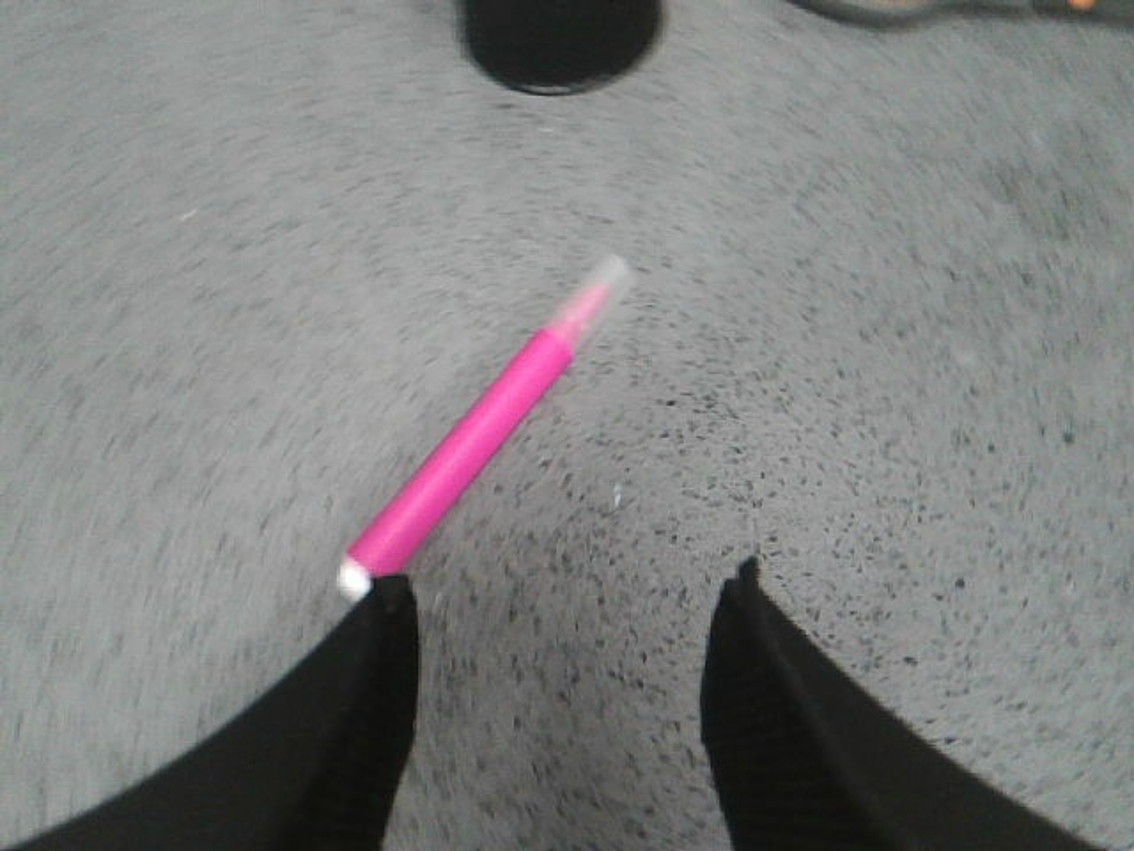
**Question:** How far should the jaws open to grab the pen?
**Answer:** 1.4 centimetres.

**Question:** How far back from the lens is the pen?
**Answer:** 25.4 centimetres.

